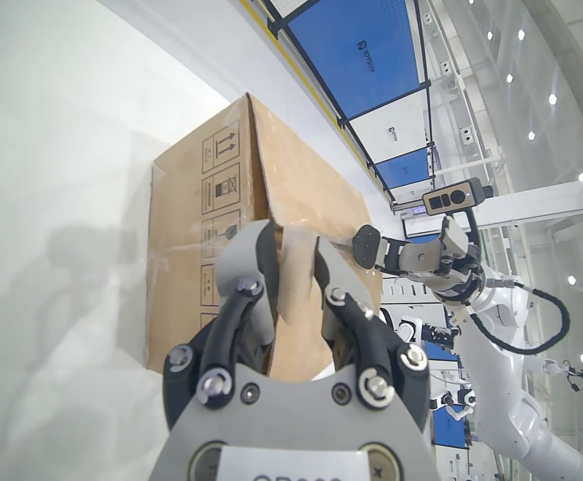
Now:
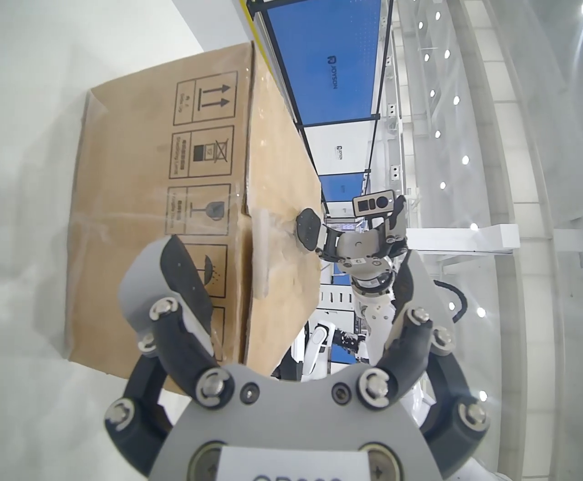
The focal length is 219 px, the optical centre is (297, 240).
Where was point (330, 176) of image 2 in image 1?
[388, 161]
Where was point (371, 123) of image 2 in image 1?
[422, 92]
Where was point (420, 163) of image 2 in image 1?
[496, 117]
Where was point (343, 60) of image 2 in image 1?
[374, 41]
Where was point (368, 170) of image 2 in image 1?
[431, 143]
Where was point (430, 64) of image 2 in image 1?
[477, 6]
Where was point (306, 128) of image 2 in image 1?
[351, 121]
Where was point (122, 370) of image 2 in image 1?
hidden
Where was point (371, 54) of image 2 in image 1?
[402, 22]
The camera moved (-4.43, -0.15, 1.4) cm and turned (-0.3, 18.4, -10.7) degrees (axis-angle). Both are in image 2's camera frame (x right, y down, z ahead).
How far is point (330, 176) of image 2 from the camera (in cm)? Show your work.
Same point in image 1: (388, 161)
Lens distortion: small
Corrected for the turn = (388, 161) rotated by (0.3, -18.4, 10.7) degrees = (325, 177)
Parallax in x = 325 - 330 = -5 px, too small to triangulate
Depth by eye ≈ 421.8 cm
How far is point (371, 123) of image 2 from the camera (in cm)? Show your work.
Same point in image 1: (422, 92)
Lens distortion: too large to triangulate
Depth by eye ≈ 287.0 cm
